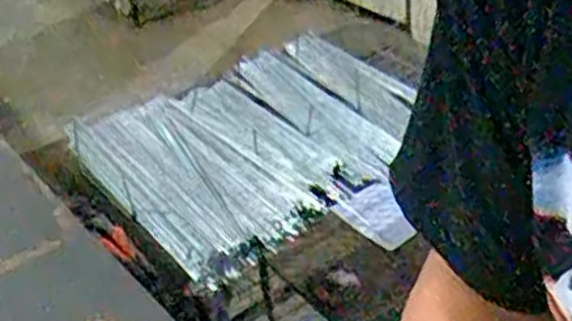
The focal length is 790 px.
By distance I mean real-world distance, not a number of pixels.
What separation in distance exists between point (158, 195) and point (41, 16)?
2.035 m

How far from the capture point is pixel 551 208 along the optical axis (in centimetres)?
27.6

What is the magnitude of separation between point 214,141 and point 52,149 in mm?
223

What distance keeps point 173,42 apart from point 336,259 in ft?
5.533

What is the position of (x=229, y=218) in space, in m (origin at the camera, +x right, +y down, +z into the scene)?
(-0.070, 0.072, 0.969)

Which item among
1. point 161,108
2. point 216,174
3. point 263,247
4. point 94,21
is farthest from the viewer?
point 94,21

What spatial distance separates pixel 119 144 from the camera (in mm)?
1067

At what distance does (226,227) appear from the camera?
95.4 cm

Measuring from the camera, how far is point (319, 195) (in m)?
1.018

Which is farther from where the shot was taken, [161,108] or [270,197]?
[161,108]

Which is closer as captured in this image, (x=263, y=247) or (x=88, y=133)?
(x=263, y=247)

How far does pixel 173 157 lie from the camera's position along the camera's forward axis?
1062 millimetres

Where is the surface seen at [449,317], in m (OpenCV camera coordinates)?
(0.084, 0.081, 0.409)

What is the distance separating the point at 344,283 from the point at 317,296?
5.2 cm

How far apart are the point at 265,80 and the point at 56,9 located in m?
1.728

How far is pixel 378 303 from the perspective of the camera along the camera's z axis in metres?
1.371

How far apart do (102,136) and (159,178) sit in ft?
0.403

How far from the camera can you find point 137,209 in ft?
3.204

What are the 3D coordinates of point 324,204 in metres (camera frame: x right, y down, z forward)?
(0.049, 0.056, 1.013)

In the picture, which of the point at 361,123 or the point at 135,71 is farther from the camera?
the point at 135,71

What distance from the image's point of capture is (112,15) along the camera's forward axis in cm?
276.0

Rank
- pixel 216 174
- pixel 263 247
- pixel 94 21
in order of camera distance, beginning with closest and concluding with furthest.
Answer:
pixel 263 247 < pixel 216 174 < pixel 94 21

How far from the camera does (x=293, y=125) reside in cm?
114.0
